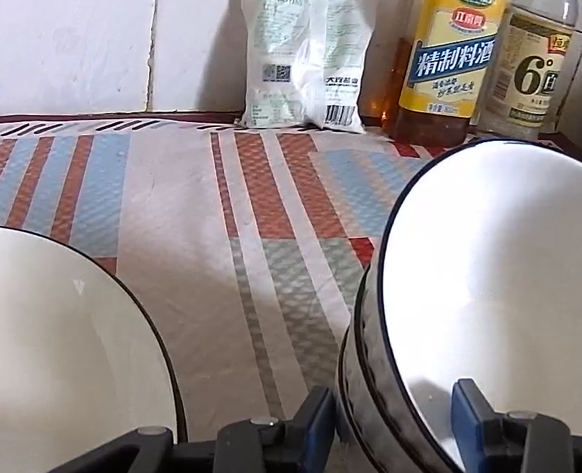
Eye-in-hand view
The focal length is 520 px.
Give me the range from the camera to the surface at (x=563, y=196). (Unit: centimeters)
16.2 centimeters or so.
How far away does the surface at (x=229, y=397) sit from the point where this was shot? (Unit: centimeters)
The depth is 21.4 centimeters.
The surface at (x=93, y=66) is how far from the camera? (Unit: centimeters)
Somewhere near 41.7 centimeters.
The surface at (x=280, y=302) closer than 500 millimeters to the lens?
yes
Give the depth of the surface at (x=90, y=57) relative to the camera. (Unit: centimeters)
About 41.1 centimeters.
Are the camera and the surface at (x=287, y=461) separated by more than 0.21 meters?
no
